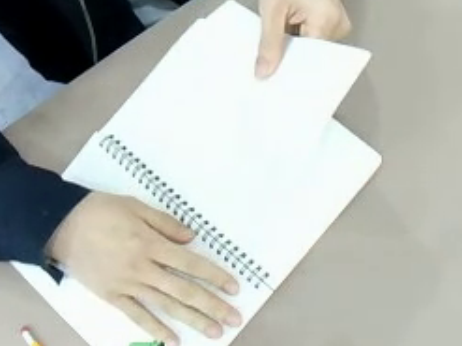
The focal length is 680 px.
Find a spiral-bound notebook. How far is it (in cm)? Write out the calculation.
Position in the image: (225, 148)
Opposite edges: (131, 96), (305, 252)
Size in the image = sqrt((305 - 131)^2 + (252 - 96)^2) = 234 px
Physical size ≈ 20.6 cm
Distance from the camera = focal length * physical size / size in the image = 680 * 20.6 / 234 = 59.9 cm
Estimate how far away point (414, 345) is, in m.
0.519
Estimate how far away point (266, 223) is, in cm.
55.4
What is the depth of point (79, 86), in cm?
60.6
